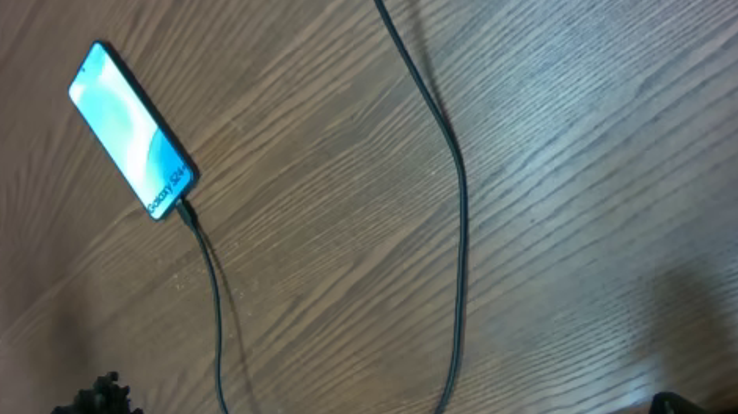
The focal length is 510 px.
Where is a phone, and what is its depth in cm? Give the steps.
Location: (115, 107)
Edges: (83, 60), (178, 199)
Apparent span = sqrt((178 - 83)**2 + (199 - 60)**2) = 168 px
Actual span ~ 15.8 cm
Distance from the camera = focal length * actual span / apparent span = 510 * 15.8 / 168 = 48.0 cm
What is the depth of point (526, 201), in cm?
33.6
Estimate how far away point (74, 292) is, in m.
0.566
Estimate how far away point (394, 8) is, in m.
0.344
